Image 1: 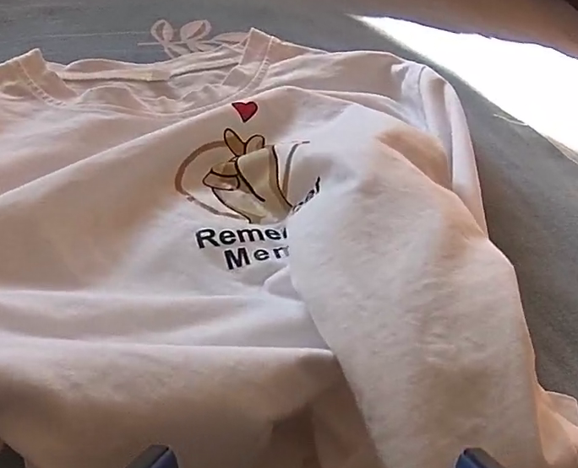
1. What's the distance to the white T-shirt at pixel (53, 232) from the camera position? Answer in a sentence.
The white T-shirt at pixel (53, 232) sits about 11.3 inches away.
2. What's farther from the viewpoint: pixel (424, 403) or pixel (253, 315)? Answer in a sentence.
Pixel (253, 315) is further away.
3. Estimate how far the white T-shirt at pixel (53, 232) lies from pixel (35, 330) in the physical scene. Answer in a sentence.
I'd say 2.8 inches.
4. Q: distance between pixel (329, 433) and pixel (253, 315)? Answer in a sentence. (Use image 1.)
I'd say 2.0 inches.
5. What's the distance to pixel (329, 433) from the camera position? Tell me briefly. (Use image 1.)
Approximately 8.1 inches.
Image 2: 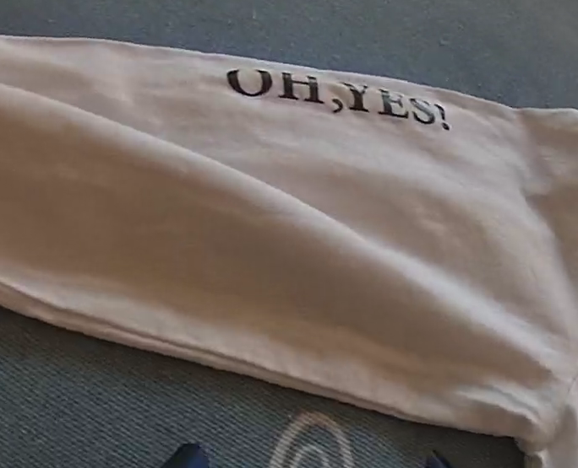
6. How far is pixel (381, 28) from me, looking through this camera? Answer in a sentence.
Pixel (381, 28) sits about 10.5 inches away.
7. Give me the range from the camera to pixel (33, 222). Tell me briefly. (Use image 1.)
Depth: 11.3 inches.
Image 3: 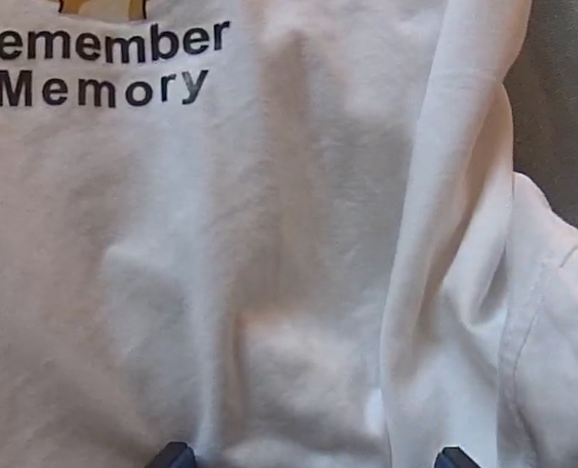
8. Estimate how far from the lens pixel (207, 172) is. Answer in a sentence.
It's 6.6 inches away.
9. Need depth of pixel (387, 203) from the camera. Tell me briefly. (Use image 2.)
Roughly 8.6 inches from the viewpoint.
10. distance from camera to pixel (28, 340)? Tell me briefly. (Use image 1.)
Around 7.9 inches.
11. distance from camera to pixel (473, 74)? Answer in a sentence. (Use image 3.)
I'd estimate 7.1 inches.
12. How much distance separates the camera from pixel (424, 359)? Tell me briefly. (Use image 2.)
Looks like 7.8 inches.
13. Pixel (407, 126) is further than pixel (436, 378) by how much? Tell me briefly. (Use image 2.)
By about 1.6 inches.
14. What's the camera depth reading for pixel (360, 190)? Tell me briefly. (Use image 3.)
Around 7.2 inches.
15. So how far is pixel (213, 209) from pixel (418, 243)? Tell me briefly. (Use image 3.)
About 2.2 inches, straight-line.
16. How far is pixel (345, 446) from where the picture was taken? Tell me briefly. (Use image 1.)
Roughly 7.9 inches.
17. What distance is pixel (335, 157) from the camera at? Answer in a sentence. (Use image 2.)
That's 8.6 inches.
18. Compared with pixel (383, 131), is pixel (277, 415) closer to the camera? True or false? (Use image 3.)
true
